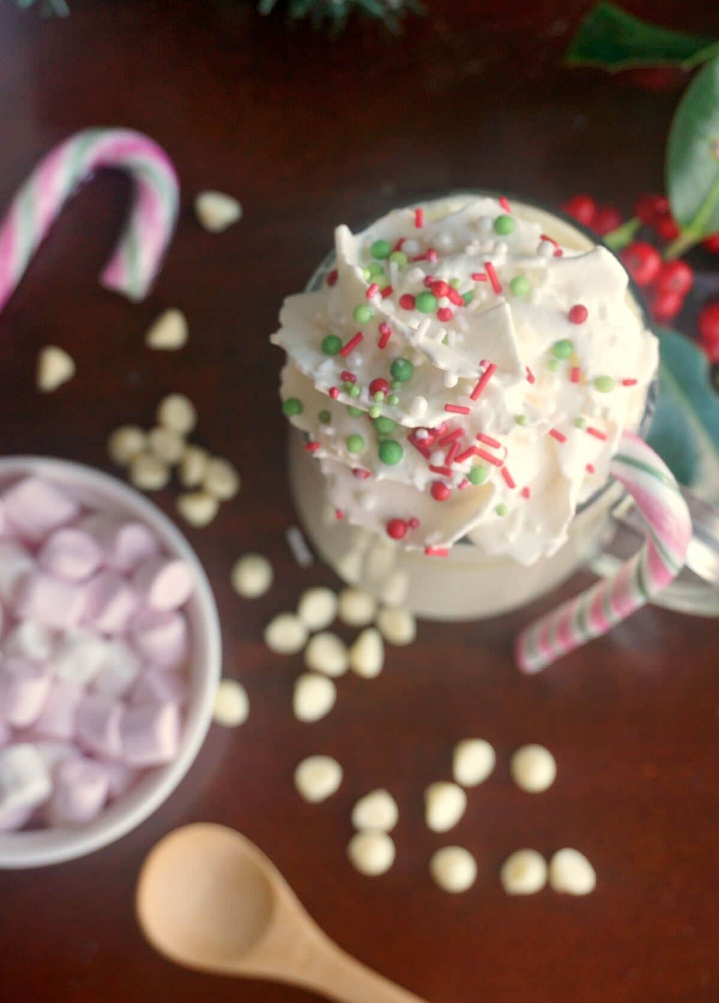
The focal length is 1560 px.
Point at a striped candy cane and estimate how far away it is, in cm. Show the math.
Pixel: (631, 573)
Edges: (538, 671), (673, 476)
Size in the image = sqrt((673 - 538)^2 + (671 - 476)^2) = 237 px
Actual size: about 5.2 cm
Distance = focal length * actual size / size in the image = 1560 * 5.2 / 237 = 34.2 cm
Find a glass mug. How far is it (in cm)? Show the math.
Pixel: (467, 562)
Edges: (334, 568), (647, 429)
Size in the image = sqrt((647 - 334)^2 + (568 - 429)^2) = 342 px
Actual size: about 8.1 cm
Distance = focal length * actual size / size in the image = 1560 * 8.1 / 342 = 36.9 cm
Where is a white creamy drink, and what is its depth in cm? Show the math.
Pixel: (461, 399)
Edges: (416, 610), (504, 201)
Size in the image = sqrt((504 - 416)^2 + (610 - 201)^2) = 418 px
Actual size: about 8.6 cm
Distance = focal length * actual size / size in the image = 1560 * 8.6 / 418 = 32.1 cm
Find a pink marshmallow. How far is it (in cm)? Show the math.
Pixel: (50, 600)
Edges: (18, 590), (82, 610)
Size in the image = sqrt((82 - 18)^2 + (610 - 590)^2) = 67 px
Actual size: about 1.6 cm
Distance = focal length * actual size / size in the image = 1560 * 1.6 / 67 = 37.3 cm
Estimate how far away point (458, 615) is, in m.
0.39
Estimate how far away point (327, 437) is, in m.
0.33
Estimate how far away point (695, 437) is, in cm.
37.9
